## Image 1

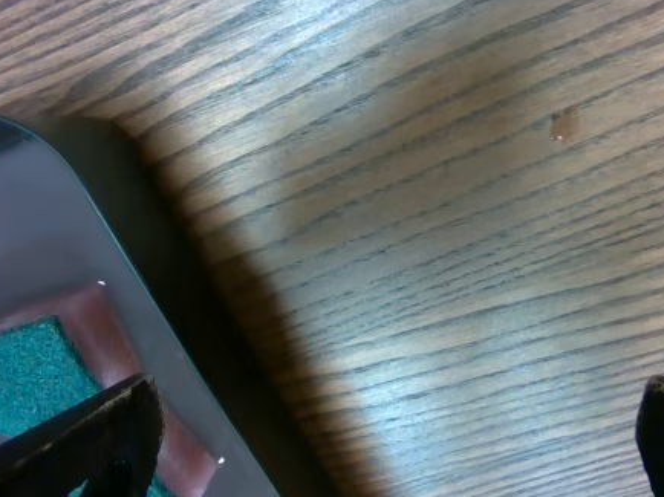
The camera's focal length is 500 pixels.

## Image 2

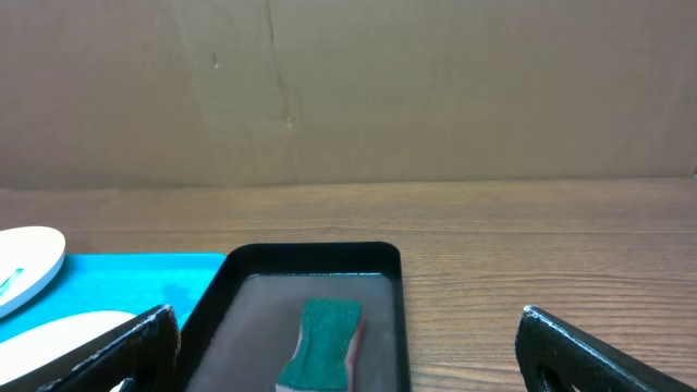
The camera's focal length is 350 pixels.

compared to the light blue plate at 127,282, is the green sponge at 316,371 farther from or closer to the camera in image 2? closer
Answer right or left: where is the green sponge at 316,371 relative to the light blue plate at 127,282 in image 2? right
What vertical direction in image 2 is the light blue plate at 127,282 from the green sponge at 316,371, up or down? up
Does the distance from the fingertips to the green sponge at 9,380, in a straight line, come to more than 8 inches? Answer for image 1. no
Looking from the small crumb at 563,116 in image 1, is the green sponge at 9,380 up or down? down
